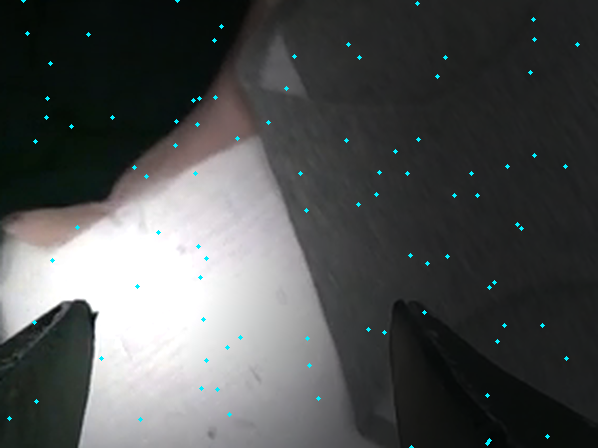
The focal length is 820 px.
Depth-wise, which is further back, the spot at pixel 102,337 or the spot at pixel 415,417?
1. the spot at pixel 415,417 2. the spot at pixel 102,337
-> 2
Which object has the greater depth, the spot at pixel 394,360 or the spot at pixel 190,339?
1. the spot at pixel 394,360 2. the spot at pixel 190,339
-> 2
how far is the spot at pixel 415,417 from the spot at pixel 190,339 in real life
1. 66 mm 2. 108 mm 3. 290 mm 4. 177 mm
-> 4
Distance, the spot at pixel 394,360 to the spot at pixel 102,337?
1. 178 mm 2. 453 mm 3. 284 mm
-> 1
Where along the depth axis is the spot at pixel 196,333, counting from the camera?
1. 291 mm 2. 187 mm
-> 1
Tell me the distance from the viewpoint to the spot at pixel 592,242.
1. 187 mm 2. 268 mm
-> 2
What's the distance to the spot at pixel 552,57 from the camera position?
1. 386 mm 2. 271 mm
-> 2
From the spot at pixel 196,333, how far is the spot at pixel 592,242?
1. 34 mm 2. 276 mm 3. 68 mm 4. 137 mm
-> 4
